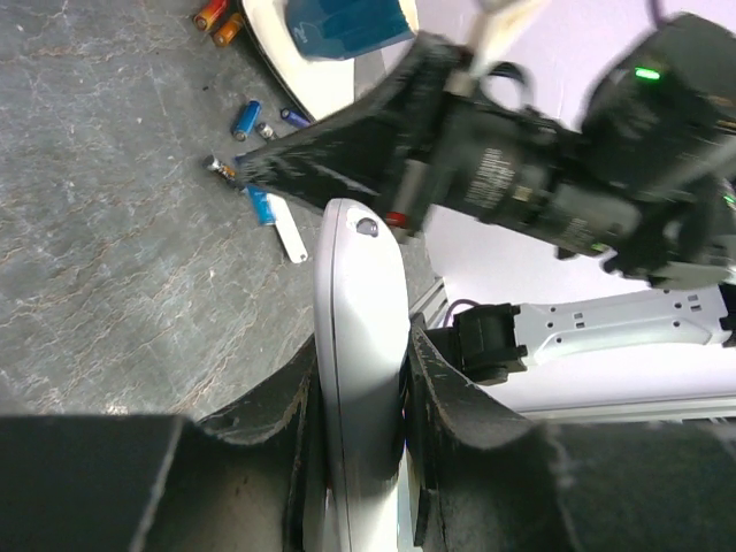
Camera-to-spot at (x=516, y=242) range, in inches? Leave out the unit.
31.4
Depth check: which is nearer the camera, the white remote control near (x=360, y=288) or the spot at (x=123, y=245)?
white remote control near (x=360, y=288)
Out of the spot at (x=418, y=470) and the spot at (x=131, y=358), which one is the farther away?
spot at (x=131, y=358)
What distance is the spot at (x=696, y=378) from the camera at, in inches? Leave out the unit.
31.6
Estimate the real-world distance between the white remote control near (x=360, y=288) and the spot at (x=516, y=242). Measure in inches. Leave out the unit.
29.7
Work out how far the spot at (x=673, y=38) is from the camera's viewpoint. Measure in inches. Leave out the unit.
6.5
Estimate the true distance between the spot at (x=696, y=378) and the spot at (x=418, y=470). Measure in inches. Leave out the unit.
36.3
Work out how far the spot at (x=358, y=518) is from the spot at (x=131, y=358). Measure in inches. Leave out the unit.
6.3
